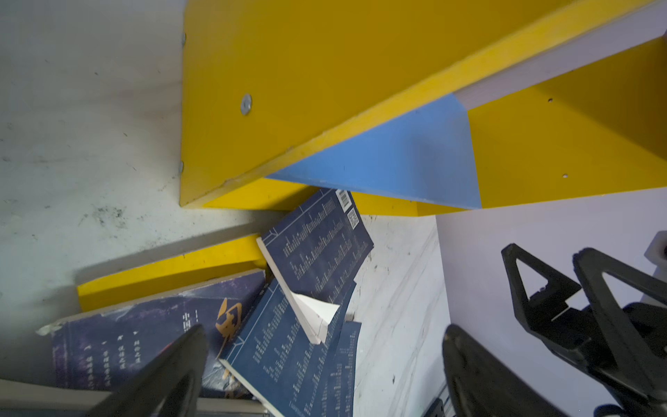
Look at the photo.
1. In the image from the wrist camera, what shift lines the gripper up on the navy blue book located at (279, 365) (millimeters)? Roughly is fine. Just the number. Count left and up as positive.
[45, -142]
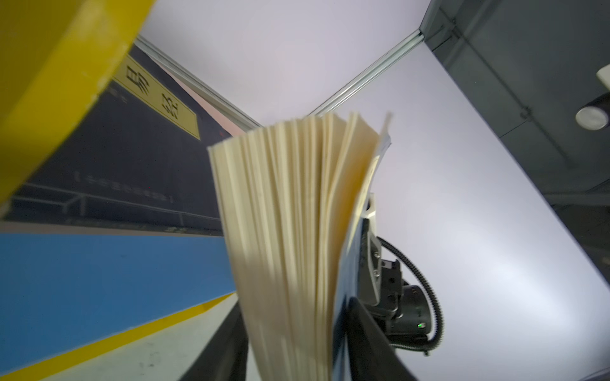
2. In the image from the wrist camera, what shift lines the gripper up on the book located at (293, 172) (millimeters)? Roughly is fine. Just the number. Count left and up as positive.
[1, 62]
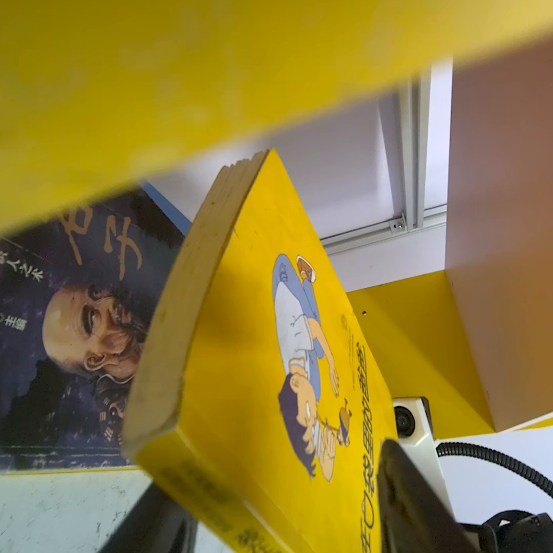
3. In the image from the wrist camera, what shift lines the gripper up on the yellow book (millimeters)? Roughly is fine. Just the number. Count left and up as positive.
[0, 7]
